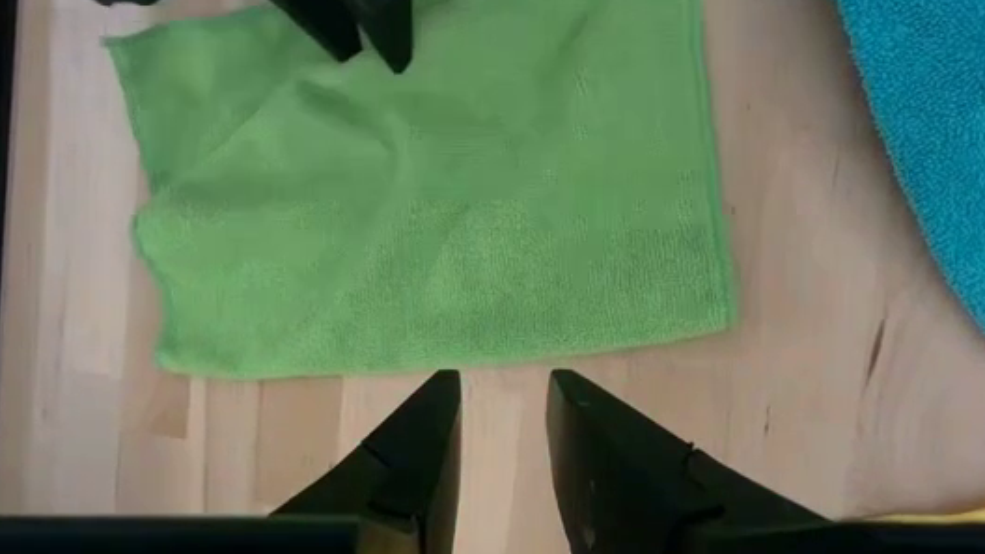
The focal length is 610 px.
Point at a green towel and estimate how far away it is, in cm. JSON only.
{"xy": [448, 215], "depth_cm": 29.0}
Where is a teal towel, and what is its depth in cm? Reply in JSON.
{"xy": [937, 15], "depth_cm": 21.8}
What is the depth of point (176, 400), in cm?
33.7
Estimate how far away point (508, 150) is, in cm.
28.3
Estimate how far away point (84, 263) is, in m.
0.35
